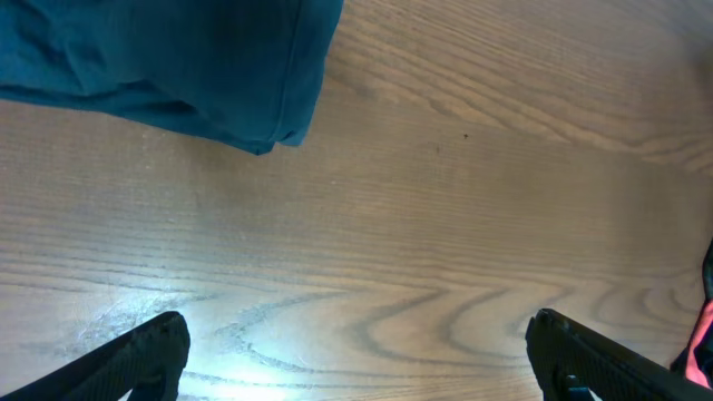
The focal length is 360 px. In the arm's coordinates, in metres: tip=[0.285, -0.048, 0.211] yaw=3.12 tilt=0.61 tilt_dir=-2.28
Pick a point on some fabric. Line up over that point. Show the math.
Fabric: pixel (198, 67)
Where the gripper would land: (248, 240)
Gap right in the picture ≈ -0.038 m
Gap up in the picture ≈ 0.108 m
Picture right, in the arm's axes = (cos(yaw), sin(yaw)) = (cos(3.12), sin(3.12)) = (-1.000, 0.022)
Picture up, in the arm's axes = (-sin(yaw), cos(yaw)) = (-0.022, -1.000)
Move = gap right × picture right + gap up × picture up = -0.038 × (-1.000, 0.022) + 0.108 × (-0.022, -1.000) = (0.036, -0.109) m
Goal = tip + move = (0.285, -0.048) + (0.036, -0.109) = (0.321, -0.157) m
Length of the move = √(0.036² + (-0.109)²) = 0.115 m
Lined up already (within 0.02 m)? 0.115 ≥ 0.02, so no
